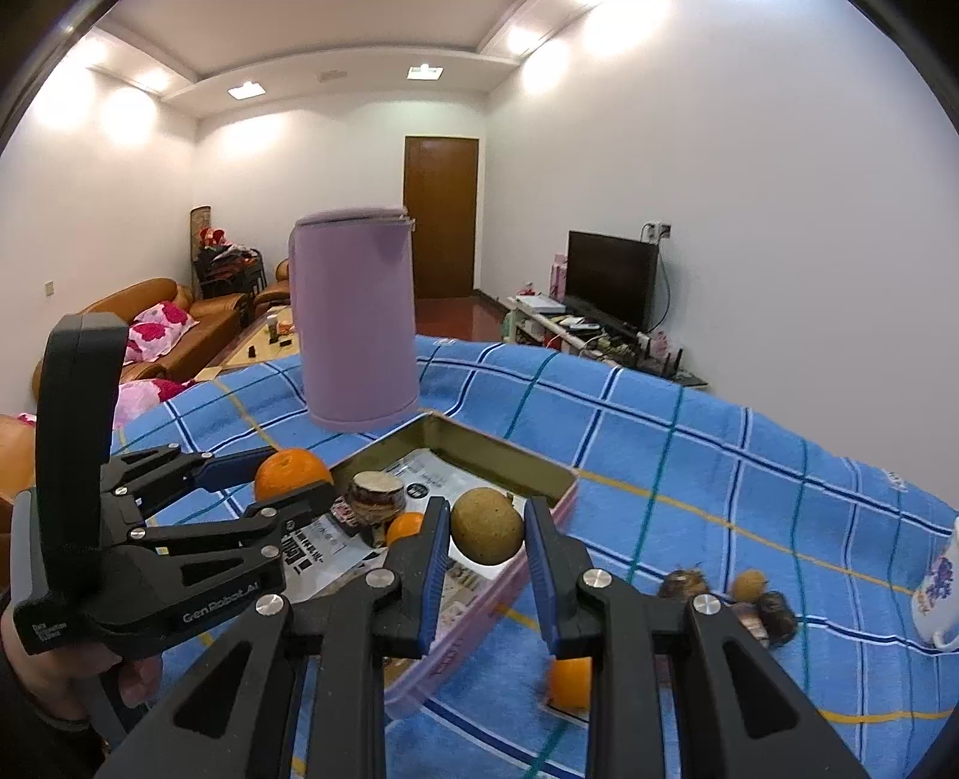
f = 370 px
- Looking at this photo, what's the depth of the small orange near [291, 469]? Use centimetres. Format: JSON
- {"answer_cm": 17.2}
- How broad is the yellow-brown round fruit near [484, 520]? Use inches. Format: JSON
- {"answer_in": 0.9}
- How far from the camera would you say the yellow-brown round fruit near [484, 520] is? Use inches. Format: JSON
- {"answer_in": 4.4}
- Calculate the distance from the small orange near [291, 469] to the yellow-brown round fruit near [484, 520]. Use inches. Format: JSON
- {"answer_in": 4.6}
